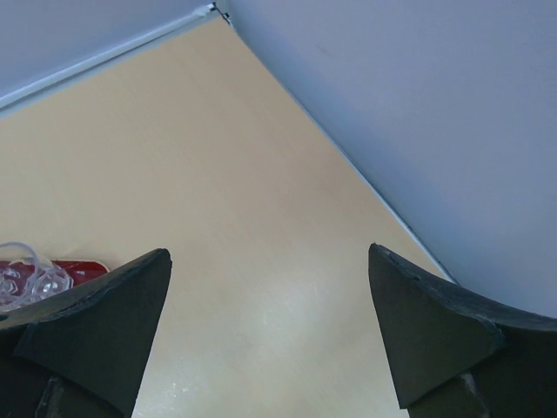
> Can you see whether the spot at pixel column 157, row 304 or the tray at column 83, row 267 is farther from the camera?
Looks like the tray at column 83, row 267.
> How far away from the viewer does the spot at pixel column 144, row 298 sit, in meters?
Its depth is about 0.120 meters.
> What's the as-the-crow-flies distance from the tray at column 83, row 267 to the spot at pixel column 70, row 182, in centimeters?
I get 12.3 centimeters.
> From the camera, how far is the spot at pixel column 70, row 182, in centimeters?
The spot at pixel column 70, row 182 sits about 42.6 centimeters away.
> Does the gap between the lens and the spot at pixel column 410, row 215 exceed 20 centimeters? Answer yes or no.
Yes.
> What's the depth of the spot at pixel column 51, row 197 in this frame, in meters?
0.419 meters.
